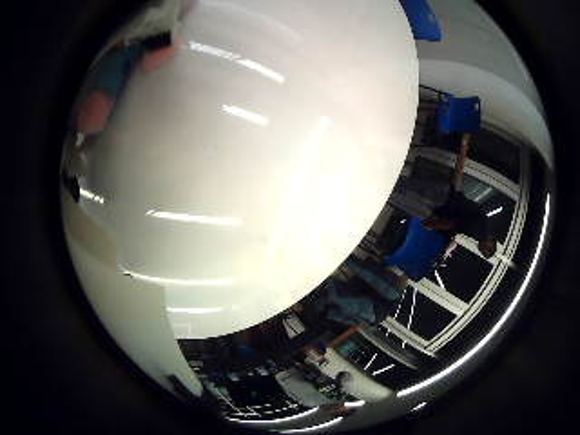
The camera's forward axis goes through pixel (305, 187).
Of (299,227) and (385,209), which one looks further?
(385,209)

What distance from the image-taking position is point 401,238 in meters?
1.105

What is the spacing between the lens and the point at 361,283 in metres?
1.149

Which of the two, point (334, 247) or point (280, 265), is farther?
point (334, 247)

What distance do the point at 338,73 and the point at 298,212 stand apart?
15.5 cm

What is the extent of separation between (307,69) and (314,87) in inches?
0.70

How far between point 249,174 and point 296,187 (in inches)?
1.92

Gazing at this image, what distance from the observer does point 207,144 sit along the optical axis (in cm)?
7.8

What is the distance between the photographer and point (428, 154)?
181.5 cm

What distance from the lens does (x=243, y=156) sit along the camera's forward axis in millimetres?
96

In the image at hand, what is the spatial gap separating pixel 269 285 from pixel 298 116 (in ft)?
0.734

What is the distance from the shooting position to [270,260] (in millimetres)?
152

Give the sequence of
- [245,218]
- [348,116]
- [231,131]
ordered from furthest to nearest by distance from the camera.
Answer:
[348,116] → [245,218] → [231,131]

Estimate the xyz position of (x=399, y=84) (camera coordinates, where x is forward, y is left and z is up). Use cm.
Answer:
(18.6, -17.5, 18.9)

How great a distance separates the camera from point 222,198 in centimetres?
9.6

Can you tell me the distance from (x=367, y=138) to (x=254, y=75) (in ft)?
0.513

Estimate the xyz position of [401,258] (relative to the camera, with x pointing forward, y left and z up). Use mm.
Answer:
(932, -816, -642)

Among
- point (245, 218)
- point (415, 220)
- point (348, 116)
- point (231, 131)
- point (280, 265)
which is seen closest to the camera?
point (231, 131)

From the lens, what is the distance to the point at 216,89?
6.8cm

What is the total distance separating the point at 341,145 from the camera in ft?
0.495

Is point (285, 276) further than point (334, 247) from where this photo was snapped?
No

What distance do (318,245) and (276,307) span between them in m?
0.173

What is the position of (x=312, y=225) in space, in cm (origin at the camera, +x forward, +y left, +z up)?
(17.2, -0.7, -5.4)
